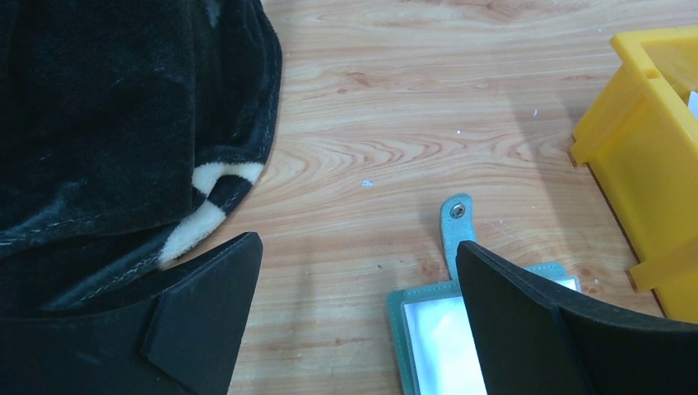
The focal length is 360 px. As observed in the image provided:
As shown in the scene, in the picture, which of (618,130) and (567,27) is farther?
(567,27)

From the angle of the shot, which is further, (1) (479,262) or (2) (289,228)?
(2) (289,228)

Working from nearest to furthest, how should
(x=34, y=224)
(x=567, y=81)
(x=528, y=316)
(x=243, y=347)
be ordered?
(x=528, y=316), (x=34, y=224), (x=243, y=347), (x=567, y=81)

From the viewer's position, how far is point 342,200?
0.810 feet

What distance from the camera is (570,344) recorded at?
0.070m

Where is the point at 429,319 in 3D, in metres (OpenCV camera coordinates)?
(0.038, 0.061, 0.182)

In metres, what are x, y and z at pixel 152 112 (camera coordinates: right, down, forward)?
(-0.098, -0.043, 0.170)

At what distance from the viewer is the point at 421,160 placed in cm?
26.0

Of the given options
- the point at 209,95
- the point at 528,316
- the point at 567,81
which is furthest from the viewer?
the point at 567,81

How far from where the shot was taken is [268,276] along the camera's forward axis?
22.2cm

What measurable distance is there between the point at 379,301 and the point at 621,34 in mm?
206

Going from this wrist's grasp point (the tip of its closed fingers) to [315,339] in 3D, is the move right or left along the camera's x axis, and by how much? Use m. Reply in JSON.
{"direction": "left", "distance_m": 0.022}

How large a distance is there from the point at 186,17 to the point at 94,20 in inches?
1.95

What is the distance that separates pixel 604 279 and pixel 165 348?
9.07 inches

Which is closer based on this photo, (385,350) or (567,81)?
(385,350)

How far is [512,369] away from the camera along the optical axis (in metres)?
0.097

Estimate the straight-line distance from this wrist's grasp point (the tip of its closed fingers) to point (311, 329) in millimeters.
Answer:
83

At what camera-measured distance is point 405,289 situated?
208 millimetres

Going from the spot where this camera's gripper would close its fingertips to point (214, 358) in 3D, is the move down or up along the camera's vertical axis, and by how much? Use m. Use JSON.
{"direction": "down", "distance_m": 0.031}

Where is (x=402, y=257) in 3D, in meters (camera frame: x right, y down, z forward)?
(0.030, 0.036, 0.223)

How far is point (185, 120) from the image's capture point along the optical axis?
18.5cm

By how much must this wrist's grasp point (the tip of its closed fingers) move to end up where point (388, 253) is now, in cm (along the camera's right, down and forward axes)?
(2.1, 1.5, 7.6)

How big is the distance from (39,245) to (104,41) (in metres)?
0.103

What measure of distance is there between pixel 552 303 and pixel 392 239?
150 millimetres

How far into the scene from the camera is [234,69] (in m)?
0.255

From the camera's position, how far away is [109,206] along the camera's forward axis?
0.172m

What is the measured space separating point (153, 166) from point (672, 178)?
0.863 feet
